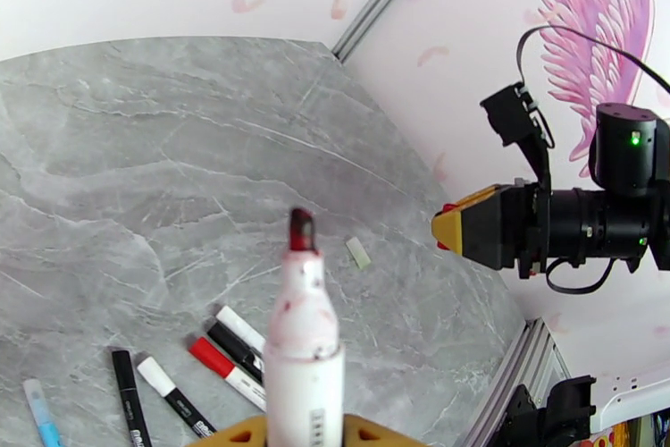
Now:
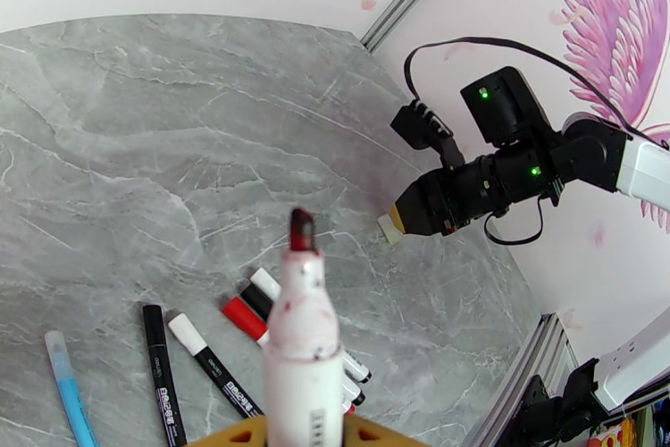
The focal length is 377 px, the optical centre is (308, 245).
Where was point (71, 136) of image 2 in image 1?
[35, 179]
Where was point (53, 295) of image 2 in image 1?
[27, 343]
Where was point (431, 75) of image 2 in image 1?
[406, 81]
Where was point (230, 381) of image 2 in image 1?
[200, 420]
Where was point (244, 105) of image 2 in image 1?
[207, 133]
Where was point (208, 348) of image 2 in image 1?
[177, 389]
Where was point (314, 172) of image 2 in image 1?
[280, 199]
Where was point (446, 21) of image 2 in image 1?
[418, 26]
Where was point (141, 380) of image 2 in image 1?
[116, 422]
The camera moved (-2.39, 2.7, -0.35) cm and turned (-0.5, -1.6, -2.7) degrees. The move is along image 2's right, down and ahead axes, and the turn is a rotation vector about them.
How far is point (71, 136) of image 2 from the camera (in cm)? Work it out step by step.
Same point in image 1: (35, 179)
Lens distortion: too large to triangulate
Estimated depth ≈ 29.3 cm
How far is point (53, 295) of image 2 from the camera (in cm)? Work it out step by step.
Same point in image 1: (27, 343)
Lens distortion: too large to triangulate
Estimated depth ≈ 23.1 cm
